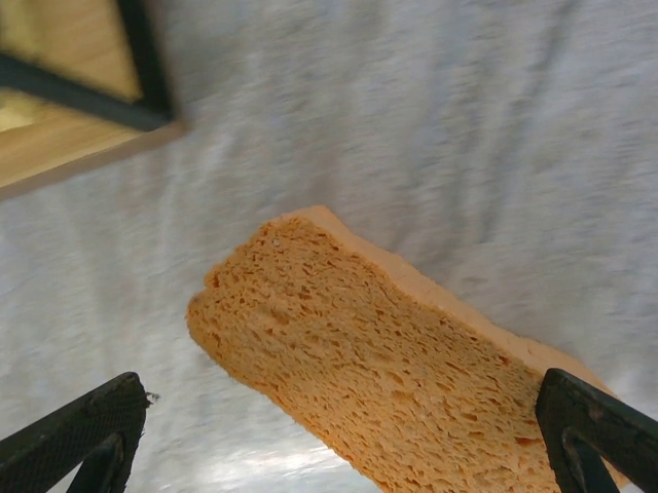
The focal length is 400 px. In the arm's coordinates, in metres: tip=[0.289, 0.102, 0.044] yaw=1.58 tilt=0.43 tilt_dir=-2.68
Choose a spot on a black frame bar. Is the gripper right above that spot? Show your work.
Black frame bar: pixel (151, 112)
Going straight down, the gripper lands at: (350, 375)
Error right in the picture ≈ -0.058 m
Error up in the picture ≈ 0.073 m
Picture right, in the arm's axes = (cos(yaw), sin(yaw)) = (cos(1.58), sin(1.58)) = (-0.009, 1.000)
Picture up, in the arm's axes = (-sin(yaw), cos(yaw)) = (-1.000, -0.009)
Move = error right × picture right + error up × picture up = -0.058 × (-0.009, 1.000) + 0.073 × (-1.000, -0.009) = (-0.072, -0.059) m
Goal = tip + move = (0.289, 0.102) + (-0.072, -0.059) = (0.217, 0.043) m
Distance to move = √((-0.072)² + (-0.059)²) = 0.093 m
Lined up (within 0.02 m)? 0.093 ≥ 0.02, so no
